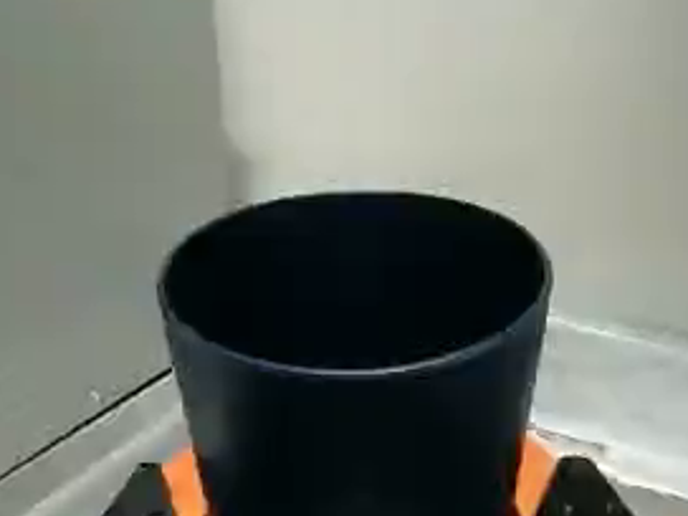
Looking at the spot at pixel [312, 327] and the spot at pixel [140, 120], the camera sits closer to the spot at pixel [312, 327].
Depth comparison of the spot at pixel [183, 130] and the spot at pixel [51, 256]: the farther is the spot at pixel [183, 130].
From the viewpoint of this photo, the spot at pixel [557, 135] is 45.7 centimeters away.
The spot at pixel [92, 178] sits 41.3 centimeters from the camera.
